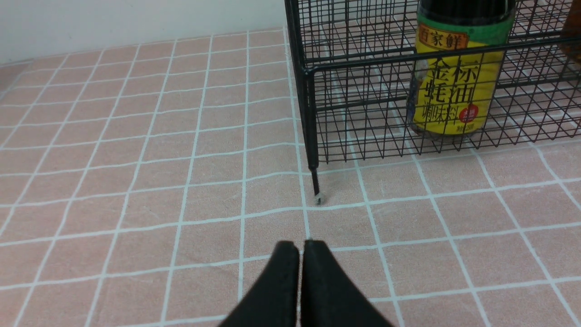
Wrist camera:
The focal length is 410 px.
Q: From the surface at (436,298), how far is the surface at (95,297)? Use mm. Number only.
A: 230
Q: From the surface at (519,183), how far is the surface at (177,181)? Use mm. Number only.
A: 288
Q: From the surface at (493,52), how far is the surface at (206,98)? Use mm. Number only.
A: 299
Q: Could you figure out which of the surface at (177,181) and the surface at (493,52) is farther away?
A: surface at (177,181)
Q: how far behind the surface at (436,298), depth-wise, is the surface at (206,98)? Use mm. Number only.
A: 201
